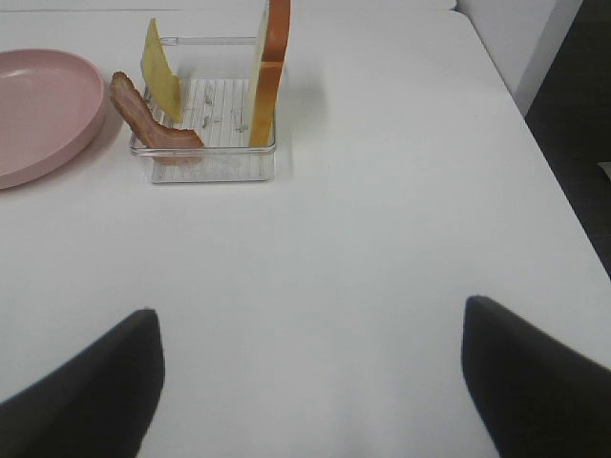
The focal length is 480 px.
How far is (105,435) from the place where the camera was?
0.291 ft

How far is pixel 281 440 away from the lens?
0.32m

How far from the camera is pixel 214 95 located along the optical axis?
0.56 m

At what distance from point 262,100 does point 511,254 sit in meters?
0.27

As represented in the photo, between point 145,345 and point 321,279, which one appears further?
point 321,279

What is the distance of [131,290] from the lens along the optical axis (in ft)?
1.29

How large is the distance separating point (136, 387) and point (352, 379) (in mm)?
272

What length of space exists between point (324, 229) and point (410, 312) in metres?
0.11

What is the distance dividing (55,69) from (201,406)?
0.43 m

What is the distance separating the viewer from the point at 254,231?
1.426 feet

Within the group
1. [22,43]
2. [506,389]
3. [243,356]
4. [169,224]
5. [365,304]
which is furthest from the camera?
[22,43]

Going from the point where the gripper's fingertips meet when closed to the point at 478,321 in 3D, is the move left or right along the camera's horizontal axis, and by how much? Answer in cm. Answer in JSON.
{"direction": "right", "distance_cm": 3.9}

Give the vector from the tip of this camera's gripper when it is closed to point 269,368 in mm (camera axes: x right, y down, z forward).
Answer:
(-27, 85, 233)

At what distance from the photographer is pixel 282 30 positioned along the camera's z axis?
414mm

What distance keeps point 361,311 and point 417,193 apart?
14.6 centimetres

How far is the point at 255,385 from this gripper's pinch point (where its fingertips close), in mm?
247

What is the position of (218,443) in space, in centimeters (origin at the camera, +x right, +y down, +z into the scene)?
(-5.8, 15.5, 32.2)

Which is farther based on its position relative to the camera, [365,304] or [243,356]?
[365,304]

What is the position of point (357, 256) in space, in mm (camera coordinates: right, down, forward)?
(46, 39, 420)

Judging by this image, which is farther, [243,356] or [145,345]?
[243,356]

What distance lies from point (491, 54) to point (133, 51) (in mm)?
469

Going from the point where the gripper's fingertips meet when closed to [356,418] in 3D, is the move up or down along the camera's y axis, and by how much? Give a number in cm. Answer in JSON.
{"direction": "down", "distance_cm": 11.2}

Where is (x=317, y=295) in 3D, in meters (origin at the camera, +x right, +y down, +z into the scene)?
(0.010, 0.069, 0.394)

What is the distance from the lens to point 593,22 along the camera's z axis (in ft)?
7.17

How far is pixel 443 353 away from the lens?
0.36 metres

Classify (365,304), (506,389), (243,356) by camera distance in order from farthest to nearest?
(365,304) > (243,356) > (506,389)

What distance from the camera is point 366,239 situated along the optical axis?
0.43 metres
